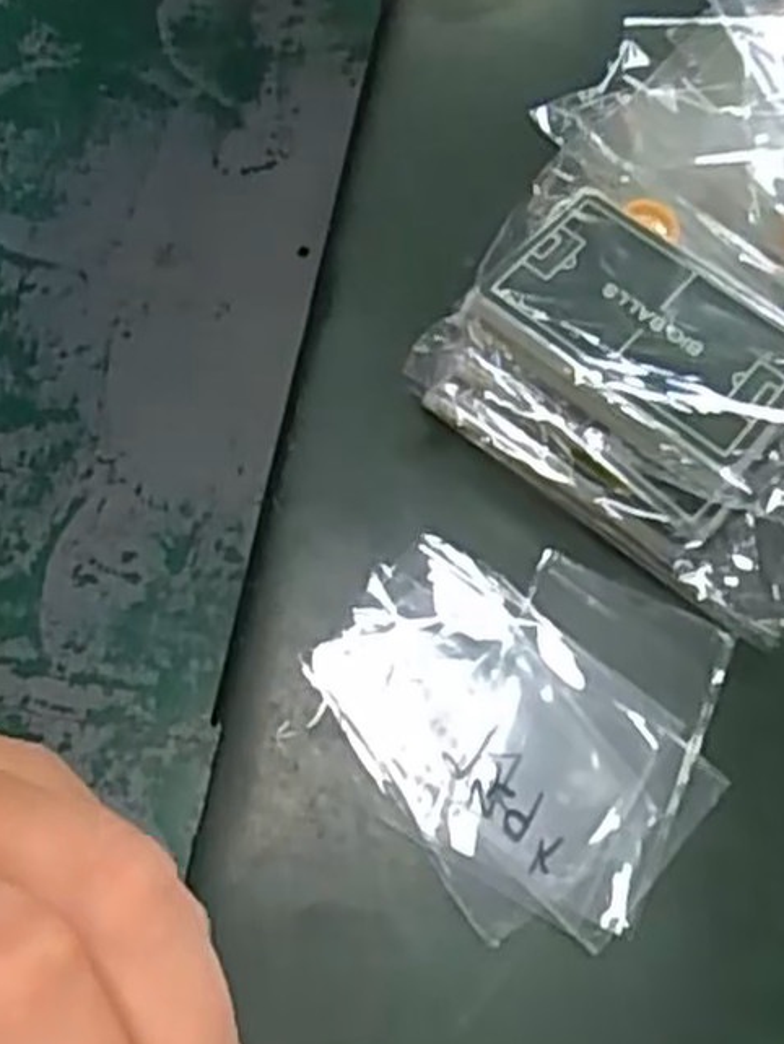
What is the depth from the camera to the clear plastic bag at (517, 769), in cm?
29.9
